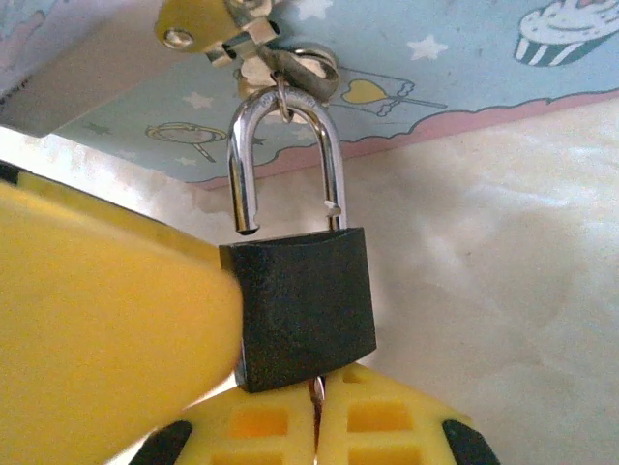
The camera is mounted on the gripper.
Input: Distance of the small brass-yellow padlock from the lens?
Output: I can't find the small brass-yellow padlock in this picture.
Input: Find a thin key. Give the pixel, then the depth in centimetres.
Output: <316, 389>, 7.6 centimetres
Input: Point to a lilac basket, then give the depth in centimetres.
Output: The camera can't see the lilac basket from here.
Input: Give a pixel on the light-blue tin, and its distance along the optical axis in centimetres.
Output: <464, 87>, 8.3 centimetres
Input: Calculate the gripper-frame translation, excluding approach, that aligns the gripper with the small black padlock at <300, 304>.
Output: 0.2 centimetres left, 2.9 centimetres up.
